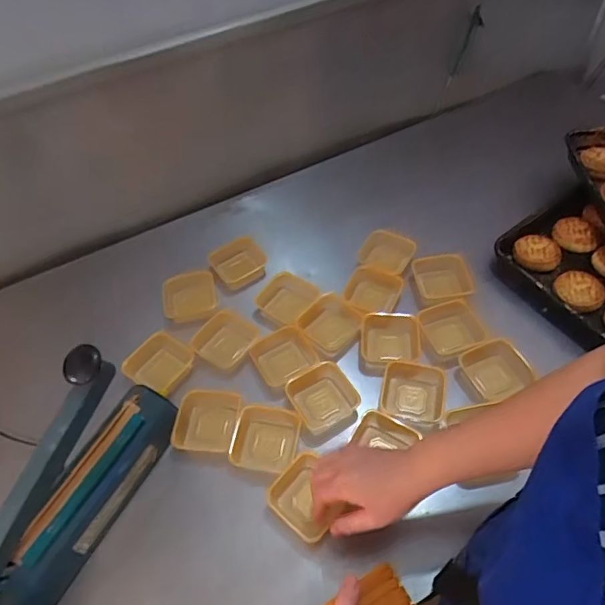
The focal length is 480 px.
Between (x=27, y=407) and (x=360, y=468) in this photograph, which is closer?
(x=360, y=468)

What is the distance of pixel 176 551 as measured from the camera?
0.64 m

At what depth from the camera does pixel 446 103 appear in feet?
3.68

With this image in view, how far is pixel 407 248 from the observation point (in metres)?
0.86

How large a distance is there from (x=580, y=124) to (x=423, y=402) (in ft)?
3.69

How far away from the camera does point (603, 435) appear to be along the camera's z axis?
26.1 centimetres

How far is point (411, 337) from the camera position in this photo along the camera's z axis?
759mm

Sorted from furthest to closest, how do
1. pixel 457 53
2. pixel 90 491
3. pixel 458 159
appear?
1. pixel 458 159
2. pixel 457 53
3. pixel 90 491

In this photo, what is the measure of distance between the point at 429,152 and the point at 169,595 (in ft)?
3.46

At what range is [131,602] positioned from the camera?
595mm

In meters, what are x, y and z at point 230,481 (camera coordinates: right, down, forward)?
(-0.102, 0.252, 0.673)

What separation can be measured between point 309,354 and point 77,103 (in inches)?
22.97

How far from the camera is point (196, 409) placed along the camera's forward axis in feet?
2.33

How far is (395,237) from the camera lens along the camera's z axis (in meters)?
0.88

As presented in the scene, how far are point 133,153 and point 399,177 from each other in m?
0.62

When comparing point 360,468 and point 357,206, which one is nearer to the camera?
point 360,468

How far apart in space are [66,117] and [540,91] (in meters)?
1.17

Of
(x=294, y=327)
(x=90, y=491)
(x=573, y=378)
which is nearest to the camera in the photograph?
(x=573, y=378)

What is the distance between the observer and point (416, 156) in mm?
1173

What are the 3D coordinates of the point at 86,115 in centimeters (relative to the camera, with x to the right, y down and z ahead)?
(-39.3, -33.9, 86.9)

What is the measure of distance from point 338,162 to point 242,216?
0.26 metres

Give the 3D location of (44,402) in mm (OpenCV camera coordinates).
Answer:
(-456, 176, 844)

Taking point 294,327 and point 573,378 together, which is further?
point 294,327
